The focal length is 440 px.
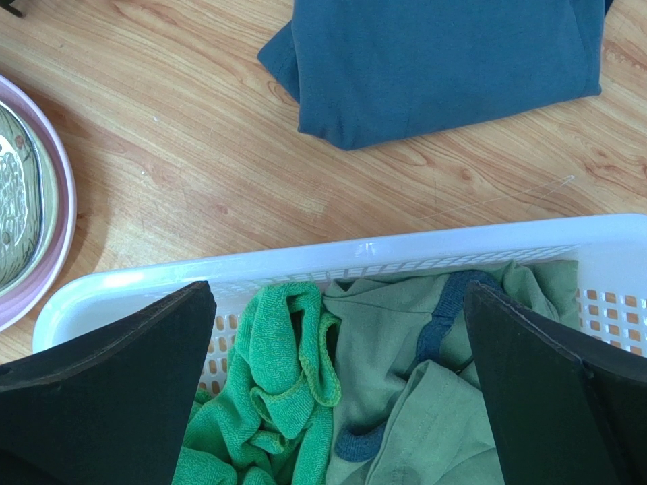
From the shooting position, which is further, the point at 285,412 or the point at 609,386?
the point at 285,412

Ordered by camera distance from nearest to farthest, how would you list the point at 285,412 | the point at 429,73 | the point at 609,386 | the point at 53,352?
the point at 609,386 → the point at 53,352 → the point at 285,412 → the point at 429,73

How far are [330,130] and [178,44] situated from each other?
5.20 inches

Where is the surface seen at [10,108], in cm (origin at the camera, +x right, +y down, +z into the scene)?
(-21.3, -9.2, 30.1)

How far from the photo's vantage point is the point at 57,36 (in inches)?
12.52

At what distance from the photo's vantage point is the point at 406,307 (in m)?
0.26

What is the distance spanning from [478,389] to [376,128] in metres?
0.18

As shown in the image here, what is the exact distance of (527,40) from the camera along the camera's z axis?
0.936 feet

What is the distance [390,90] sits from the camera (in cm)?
28.9

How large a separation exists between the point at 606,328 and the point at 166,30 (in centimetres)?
36.5

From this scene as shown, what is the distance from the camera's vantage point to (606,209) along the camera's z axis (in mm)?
323

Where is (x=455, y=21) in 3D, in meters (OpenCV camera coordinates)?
(0.088, -0.147, 0.284)

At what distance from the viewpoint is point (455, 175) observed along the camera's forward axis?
322mm

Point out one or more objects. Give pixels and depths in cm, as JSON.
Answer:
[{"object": "basket", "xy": [346, 258], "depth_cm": 22.2}]

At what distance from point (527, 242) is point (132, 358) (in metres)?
0.20

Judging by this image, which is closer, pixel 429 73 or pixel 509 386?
pixel 509 386

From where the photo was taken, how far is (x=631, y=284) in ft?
0.80

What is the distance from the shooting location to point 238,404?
288 millimetres
